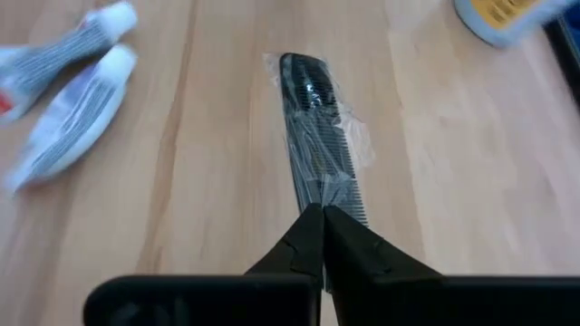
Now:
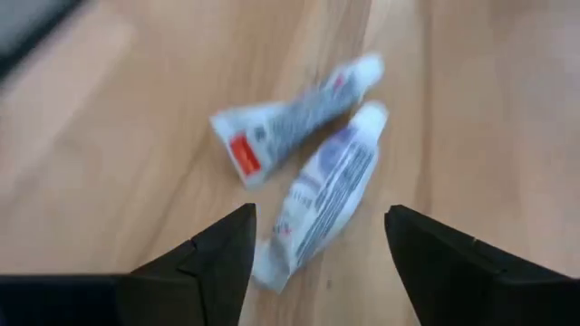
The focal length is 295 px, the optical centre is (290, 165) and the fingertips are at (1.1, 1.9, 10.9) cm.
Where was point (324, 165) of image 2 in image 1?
[68, 97]
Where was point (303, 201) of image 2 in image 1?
[46, 128]
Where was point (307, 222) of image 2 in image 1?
[48, 144]
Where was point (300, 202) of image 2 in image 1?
[43, 129]
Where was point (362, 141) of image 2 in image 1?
[103, 78]
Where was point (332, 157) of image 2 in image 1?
[77, 90]
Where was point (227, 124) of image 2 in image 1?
out of view
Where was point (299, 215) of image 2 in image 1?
[41, 139]
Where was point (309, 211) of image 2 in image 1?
[53, 135]
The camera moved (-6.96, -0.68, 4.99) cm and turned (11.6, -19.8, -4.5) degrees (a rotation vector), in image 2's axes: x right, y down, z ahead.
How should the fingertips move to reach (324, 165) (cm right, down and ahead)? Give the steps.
In image 1: (68, 97)
Lens distortion: small
Corrected for the turn = (68, 97) rotated by (-11.6, 19.8, 4.5) degrees = (205, 154)
Disparity in x = 205 - 324 = -119 px
Pixels from centre = 205 - 290 = -85 px
Depth = (focal length · move right - pixels from centre · move ahead) / disparity = (295 · (-6.96) - (-85) · 4.99) / (-119) = (-2053.2 - (-424.15)) / (-119) = -1629.05 / (-119) = 13.7 cm
Right of the camera = (x - centre x) · depth / focal length = (324 - 290) · 13.7 / 295 = 1.6 cm
Down from the camera = (y - centre y) · depth / focal length = (165 - 165) · 13.7 / 295 = 0.0 cm
From the fingertips = (right, down, depth) - fingertips = (1.6, 0.0, 13.7) - (1.1, 1.9, 10.9) = (0.5, -1.9, 2.8) cm
Is that point where the fingertips would close? no
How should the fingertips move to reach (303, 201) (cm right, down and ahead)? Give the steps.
In image 1: (46, 128)
Lens distortion: small
Corrected for the turn = (46, 128) rotated by (-11.6, 19.8, 4.5) degrees = (186, 178)
Disparity in x = 186 - 303 = -117 px
Pixels from centre = 186 - 290 = -104 px
Depth = (focal length · move right - pixels from centre · move ahead) / disparity = (295 · (-6.96) - (-104) · 4.99) / (-117) = (-2053.2 - (-518.96)) / (-117) = -1534.24 / (-117) = 13.1 cm
Right of the camera = (x - centre x) · depth / focal length = (303 - 290) · 13.1 / 295 = 0.6 cm
Down from the camera = (y - centre y) · depth / focal length = (201 - 165) · 13.1 / 295 = 1.6 cm
From the fingertips = (right, down, depth) - fingertips = (0.6, 1.6, 13.1) - (1.1, 1.9, 10.9) = (-0.5, -0.3, 2.2) cm
Is that point where the fingertips would close? no
